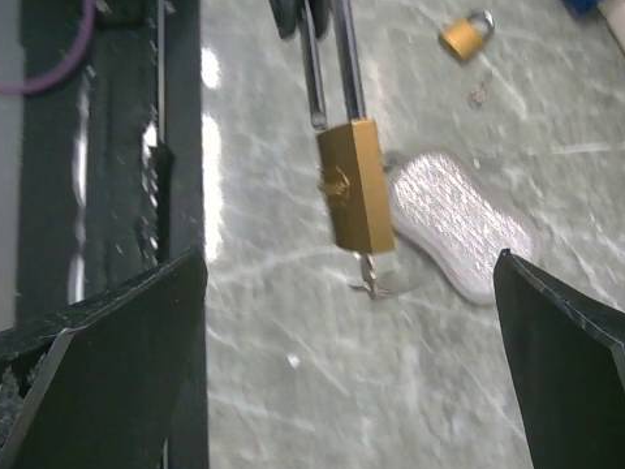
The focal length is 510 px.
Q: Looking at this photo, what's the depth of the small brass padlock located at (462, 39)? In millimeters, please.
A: around 500 millimeters
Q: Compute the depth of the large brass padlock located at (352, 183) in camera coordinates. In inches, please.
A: around 7.0 inches
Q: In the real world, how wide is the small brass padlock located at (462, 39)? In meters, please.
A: around 0.035 meters
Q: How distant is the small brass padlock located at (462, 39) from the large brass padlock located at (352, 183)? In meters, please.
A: around 0.371 meters
